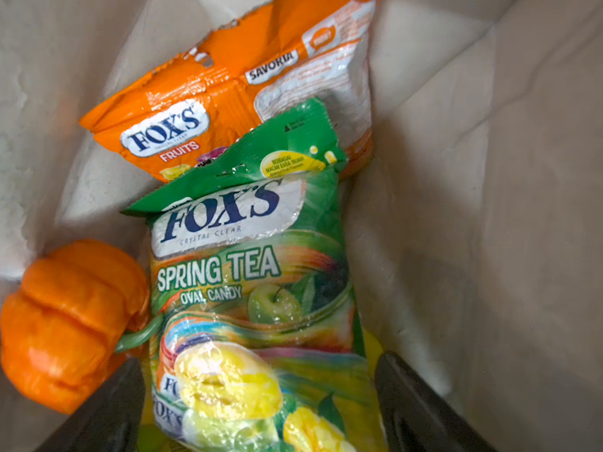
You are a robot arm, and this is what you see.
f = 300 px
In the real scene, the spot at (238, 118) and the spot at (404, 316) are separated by 12.5 cm, point to point.
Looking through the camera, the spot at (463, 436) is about 7.0 cm away.
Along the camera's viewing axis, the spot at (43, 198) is 11.8 cm out.
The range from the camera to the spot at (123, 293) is 13.1 cm.
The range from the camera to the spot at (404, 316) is 16.5 cm.
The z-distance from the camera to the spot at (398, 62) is 14.0 cm.
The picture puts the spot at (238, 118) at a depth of 12.5 cm.
